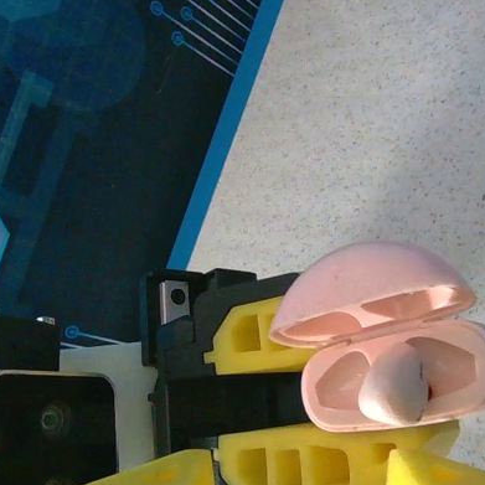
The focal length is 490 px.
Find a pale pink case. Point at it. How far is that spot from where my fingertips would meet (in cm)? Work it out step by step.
Where the fingertips would meet: at (299, 473), depth ≈ 9.3 cm
Pale pink case: at (371, 297), depth ≈ 9.5 cm
Ahead = object depth − fingertip depth = 9.5 − 9.3 = 0.2 cm
Right of the fingertips ≈ 1.4 cm
Down from the fingertips ≈ -3.4 cm
Total distance = √(ahead² + right² + down²) = √(0.2² + 1.4² + (-3.4)²) = 3.7 cm
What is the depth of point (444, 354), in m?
0.10
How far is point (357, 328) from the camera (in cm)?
11.3
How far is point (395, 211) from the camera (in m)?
0.41
